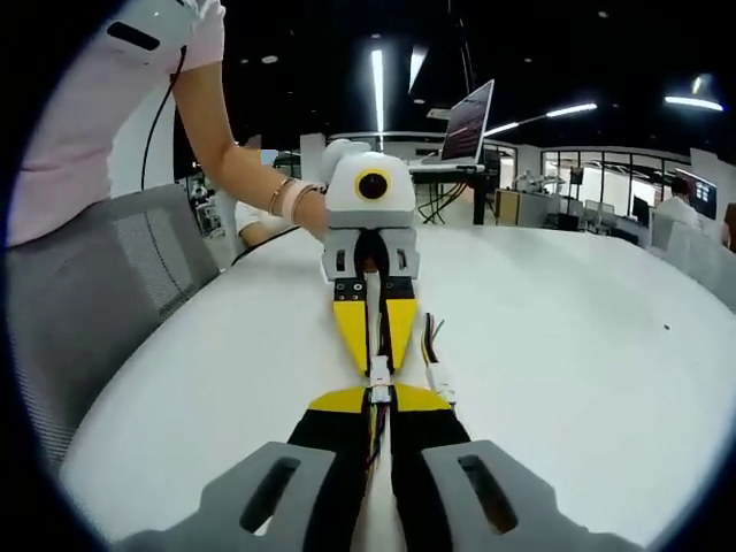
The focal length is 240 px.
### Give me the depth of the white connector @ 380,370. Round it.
13 centimeters

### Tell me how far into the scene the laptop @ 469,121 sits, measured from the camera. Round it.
53 centimeters

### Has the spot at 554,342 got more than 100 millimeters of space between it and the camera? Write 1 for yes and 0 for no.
1

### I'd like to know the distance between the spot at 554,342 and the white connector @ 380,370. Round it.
15 centimeters

